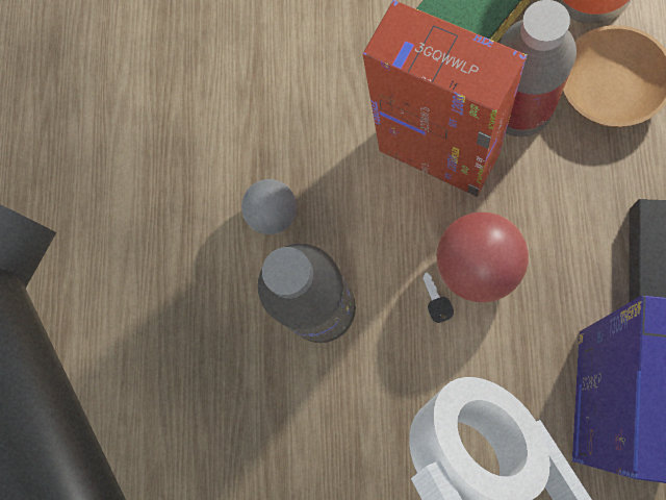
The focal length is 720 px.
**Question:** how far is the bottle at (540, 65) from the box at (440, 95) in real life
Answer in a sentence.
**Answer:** The distance separating the box at (440, 95) and the bottle at (540, 65) is roughly 9.6 cm.

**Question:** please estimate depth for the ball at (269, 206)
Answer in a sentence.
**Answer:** The ball at (269, 206) has a depth from the camera of 56.7 cm.

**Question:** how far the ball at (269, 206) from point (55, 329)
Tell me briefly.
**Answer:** Straight-line distance, the ball at (269, 206) to point (55, 329): 21.6 cm.

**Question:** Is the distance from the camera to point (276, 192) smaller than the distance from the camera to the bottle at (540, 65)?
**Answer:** no

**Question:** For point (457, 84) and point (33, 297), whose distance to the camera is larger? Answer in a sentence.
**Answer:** Between point (457, 84) and point (33, 297), the object deeper in the scene is point (33, 297).

